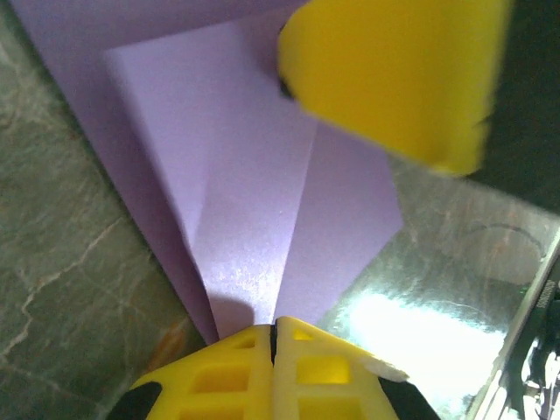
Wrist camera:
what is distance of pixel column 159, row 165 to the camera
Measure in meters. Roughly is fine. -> Depth: 0.08 meters.
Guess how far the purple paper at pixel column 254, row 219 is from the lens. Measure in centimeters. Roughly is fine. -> Roughly 9 centimeters from the viewpoint.
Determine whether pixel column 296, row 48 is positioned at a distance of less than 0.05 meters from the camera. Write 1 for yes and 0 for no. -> 0
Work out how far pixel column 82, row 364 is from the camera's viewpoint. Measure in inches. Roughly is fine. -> Somewhere near 3 inches.
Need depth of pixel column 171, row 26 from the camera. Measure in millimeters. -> Maybe 77 millimeters.
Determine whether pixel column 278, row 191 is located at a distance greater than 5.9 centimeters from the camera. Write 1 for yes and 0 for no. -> 1
